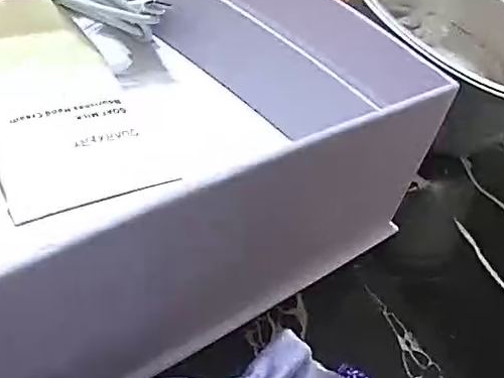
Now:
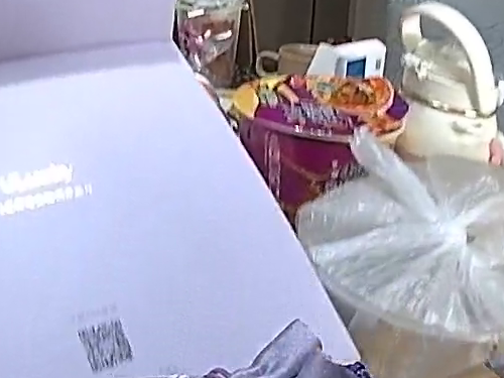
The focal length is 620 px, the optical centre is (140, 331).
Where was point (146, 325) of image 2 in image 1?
out of view
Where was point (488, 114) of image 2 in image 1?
out of view
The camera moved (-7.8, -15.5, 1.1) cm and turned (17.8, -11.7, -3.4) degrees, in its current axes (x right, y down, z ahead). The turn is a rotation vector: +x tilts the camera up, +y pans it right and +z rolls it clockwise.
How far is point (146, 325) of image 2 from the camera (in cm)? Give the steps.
Match in image 1: out of view, so can't triangulate
Estimated depth ≈ 25.9 cm
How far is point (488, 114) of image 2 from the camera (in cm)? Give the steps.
Match in image 1: out of view, so can't triangulate
Estimated depth ≈ 40.2 cm
